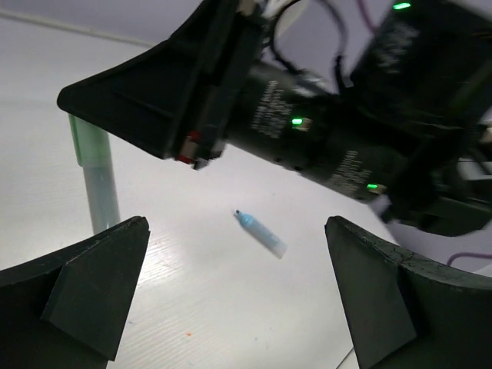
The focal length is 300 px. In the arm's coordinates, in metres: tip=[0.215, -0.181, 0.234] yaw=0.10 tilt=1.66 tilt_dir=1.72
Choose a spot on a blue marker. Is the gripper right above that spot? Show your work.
Blue marker: at (251, 226)
Spot straight below the gripper: (118, 350)
Error right in the image ≈ 0.148 m
Error up in the image ≈ 0.203 m
Image right, in the arm's axes = (cos(yaw), sin(yaw)) = (cos(0.10), sin(0.10)) = (0.995, 0.100)
Image up, in the arm's axes = (-sin(yaw), cos(yaw)) = (-0.100, 0.995)
Move = error right × image right + error up × image up = 0.148 × (0.995, 0.100) + 0.203 × (-0.100, 0.995) = (0.127, 0.217) m
Goal = tip + move = (0.215, -0.181) + (0.127, 0.217) = (0.342, 0.036) m
Length of the move = √(0.127² + 0.217²) = 0.251 m
Lined up (within 0.02 m)? 0.251 ≥ 0.02, so no
